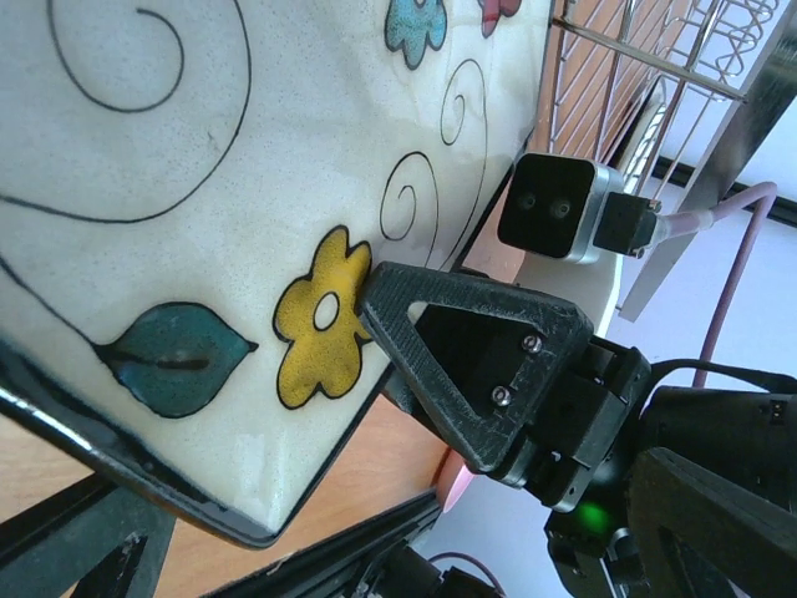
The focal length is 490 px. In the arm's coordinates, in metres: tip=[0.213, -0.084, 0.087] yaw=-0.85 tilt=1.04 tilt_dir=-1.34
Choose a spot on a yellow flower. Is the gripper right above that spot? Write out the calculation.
Yellow flower: at (316, 320)
Spot straight below the gripper: (237, 369)
Gap right in the image ≈ 0.028 m
Gap up in the image ≈ -0.011 m, after correcting for the viewing angle (in raw pixels, the point is above the landing spot)
Image right, in the arm's axes = (cos(yaw), sin(yaw)) = (cos(-0.85), sin(-0.85)) = (0.660, -0.751)
Image up, in the arm's axes = (-sin(yaw), cos(yaw)) = (0.751, 0.660)
Move = gap right · image right + gap up · image up = 0.028 · (0.660, -0.751) + (-0.011) · (0.751, 0.660) = (0.010, -0.028) m
New position = tip + move = (0.213, -0.084) + (0.010, -0.028) = (0.223, -0.112) m
Distance to move = √(0.010² + (-0.028)²) = 0.030 m
Lined up (within 0.02 m)? 0.030 ≥ 0.02, so no
